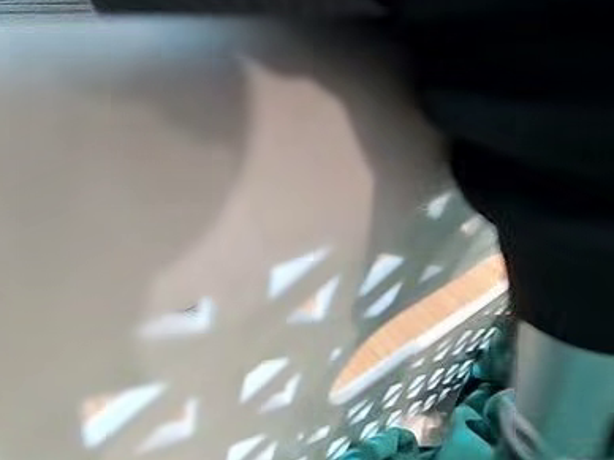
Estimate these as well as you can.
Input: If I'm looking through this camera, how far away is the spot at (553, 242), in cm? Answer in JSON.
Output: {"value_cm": 6.9}
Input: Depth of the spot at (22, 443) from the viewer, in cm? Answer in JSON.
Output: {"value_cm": 6.3}
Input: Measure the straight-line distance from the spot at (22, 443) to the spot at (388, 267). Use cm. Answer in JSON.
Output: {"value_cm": 6.0}
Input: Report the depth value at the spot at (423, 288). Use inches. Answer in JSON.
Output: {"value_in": 4.1}
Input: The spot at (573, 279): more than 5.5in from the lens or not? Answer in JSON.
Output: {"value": false}
